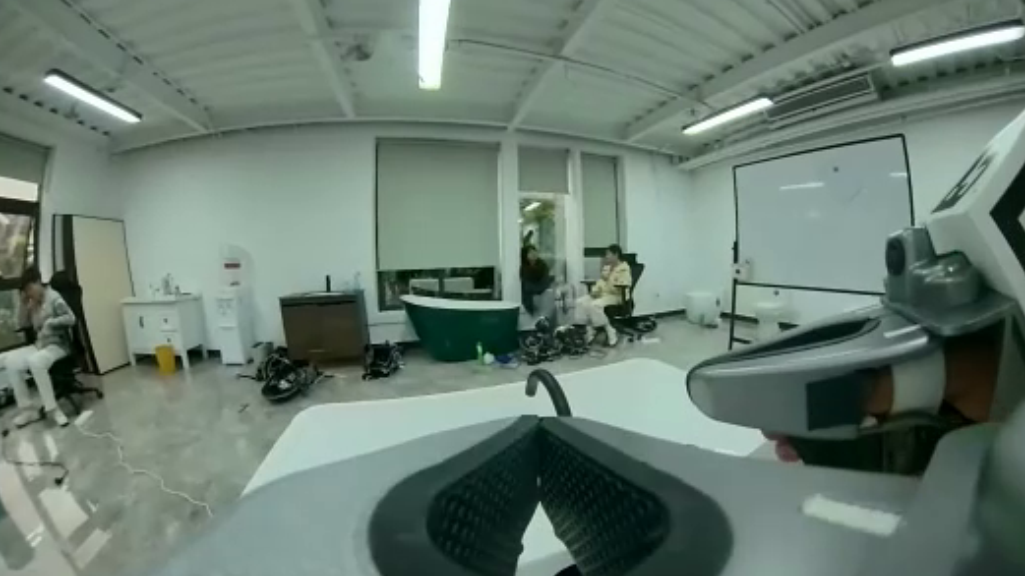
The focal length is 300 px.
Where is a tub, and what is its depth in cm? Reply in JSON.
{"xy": [453, 329], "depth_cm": 271.9}
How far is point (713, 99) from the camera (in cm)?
254.1
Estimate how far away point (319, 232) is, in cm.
282.8
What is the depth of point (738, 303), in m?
3.898
